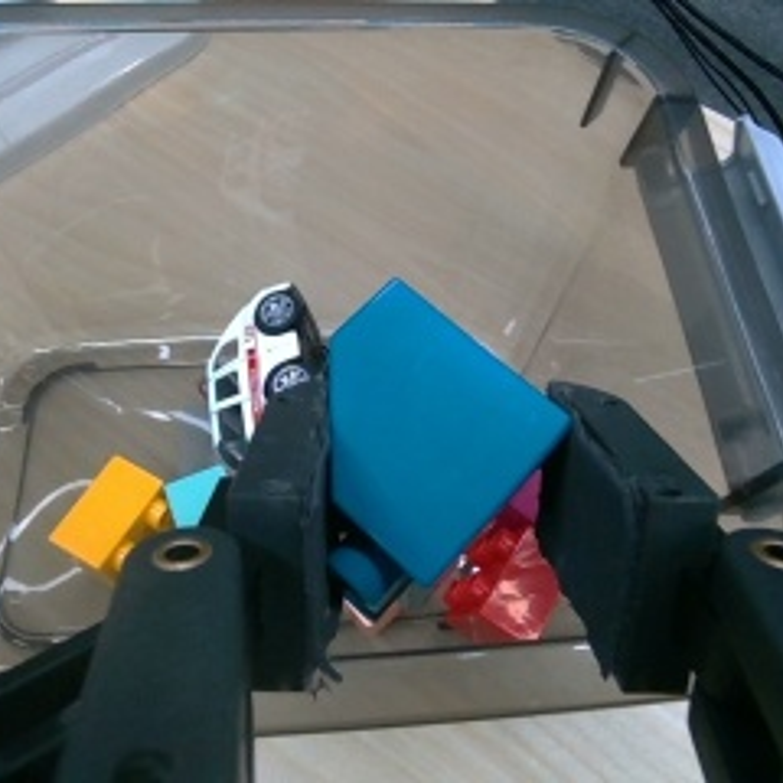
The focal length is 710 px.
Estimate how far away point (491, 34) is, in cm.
17.9
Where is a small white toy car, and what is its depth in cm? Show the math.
Position in the image: (269, 350)
Edge pixels: (210, 420), (307, 310)
Size in pixels = sqrt((307 - 210)**2 + (420 - 310)**2) = 147 px
Real size ~ 4.7 cm
Depth = focal length * real size / size in pixels = 710 * 4.7 / 147 = 22.7 cm
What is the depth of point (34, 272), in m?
0.245
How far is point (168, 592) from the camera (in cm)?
6.2
